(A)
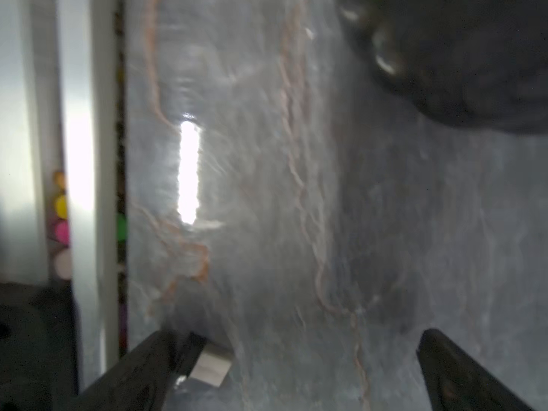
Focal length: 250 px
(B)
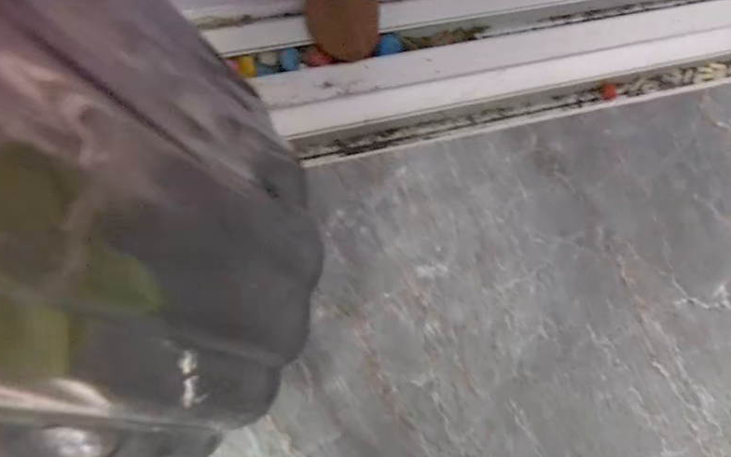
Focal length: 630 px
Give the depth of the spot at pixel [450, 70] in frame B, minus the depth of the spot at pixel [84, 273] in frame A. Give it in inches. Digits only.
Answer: 4.8
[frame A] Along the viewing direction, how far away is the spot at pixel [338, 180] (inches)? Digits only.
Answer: 3.4
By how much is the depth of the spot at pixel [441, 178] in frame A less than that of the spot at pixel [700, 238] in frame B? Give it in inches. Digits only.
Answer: 4.9
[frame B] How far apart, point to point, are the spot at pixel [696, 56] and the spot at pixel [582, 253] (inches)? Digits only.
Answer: 3.3
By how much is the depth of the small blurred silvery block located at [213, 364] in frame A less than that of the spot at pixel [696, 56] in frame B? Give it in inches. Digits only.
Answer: 4.8
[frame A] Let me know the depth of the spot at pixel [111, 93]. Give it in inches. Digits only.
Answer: 3.5
